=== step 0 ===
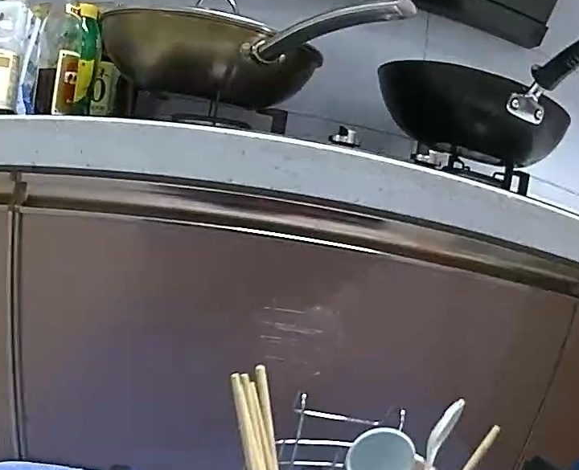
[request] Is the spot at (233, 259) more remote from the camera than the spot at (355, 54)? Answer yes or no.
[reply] No
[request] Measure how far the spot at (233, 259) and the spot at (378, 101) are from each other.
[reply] 67 cm
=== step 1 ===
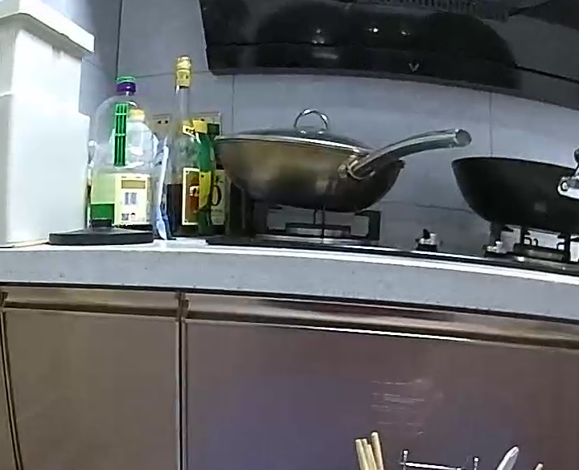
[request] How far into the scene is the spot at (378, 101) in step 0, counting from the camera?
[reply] 97 cm
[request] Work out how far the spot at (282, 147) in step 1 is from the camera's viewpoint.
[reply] 73 cm
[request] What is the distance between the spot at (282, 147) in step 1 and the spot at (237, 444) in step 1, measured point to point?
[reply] 42 cm
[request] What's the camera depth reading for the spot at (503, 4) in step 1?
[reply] 74 cm
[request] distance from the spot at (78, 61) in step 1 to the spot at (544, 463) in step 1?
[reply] 92 cm
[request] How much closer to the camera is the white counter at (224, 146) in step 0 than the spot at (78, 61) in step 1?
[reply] 36 cm
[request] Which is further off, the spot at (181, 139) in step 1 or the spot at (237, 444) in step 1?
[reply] The spot at (181, 139) in step 1
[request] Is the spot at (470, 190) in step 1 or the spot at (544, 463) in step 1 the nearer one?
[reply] The spot at (544, 463) in step 1
